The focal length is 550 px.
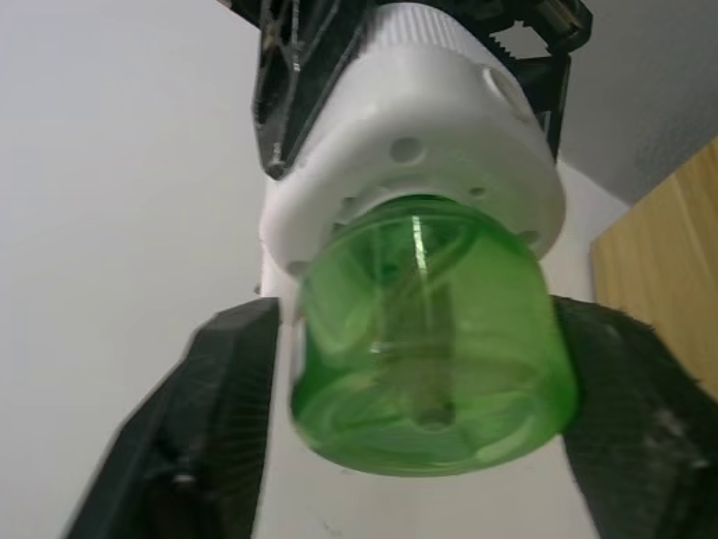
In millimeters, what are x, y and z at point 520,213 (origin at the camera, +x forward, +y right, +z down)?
(94, 28, -10)

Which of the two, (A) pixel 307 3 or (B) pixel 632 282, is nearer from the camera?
(A) pixel 307 3

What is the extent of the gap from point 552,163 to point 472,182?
0.015 meters

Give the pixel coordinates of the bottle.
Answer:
(428, 345)

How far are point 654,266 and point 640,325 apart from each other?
42.0 centimetres

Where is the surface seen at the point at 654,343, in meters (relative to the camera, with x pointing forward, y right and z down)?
(0.078, 0.043, 0.011)

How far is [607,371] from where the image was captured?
0.075m

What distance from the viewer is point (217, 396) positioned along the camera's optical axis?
68 mm

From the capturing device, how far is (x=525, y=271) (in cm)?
8.4

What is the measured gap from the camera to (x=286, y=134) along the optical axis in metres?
0.092

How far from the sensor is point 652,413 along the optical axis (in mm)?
65

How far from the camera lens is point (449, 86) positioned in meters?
0.087

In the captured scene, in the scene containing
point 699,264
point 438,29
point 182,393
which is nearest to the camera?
point 182,393

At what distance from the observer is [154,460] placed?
61 mm

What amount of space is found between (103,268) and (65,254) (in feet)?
0.074

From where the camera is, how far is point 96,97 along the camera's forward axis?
43.2 cm
